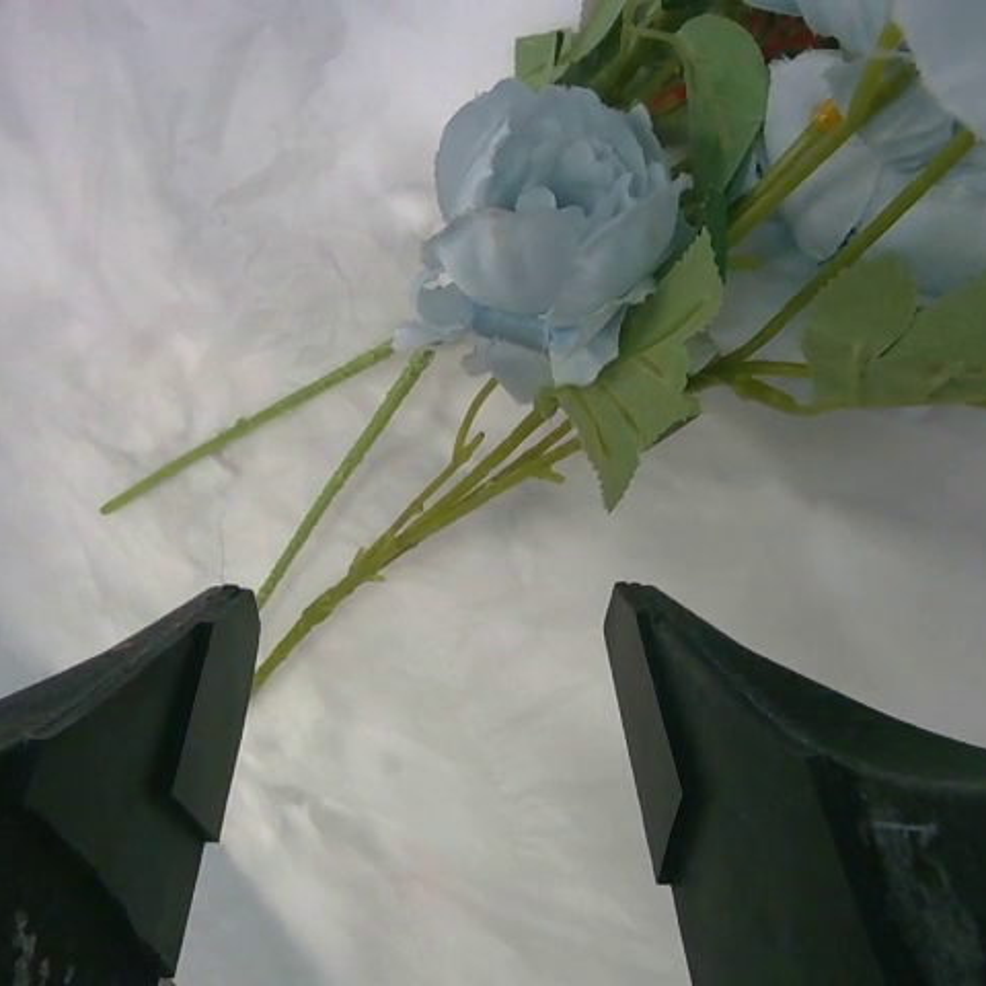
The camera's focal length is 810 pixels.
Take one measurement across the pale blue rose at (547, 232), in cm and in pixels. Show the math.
Physical size ≈ 5.9 cm
Endpoints: (497, 379), (595, 96)
Size in pixels = √((595 - 497)² + (379 - 96)²) = 299 px
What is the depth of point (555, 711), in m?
0.265
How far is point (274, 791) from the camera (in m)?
0.378
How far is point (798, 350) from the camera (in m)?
0.149
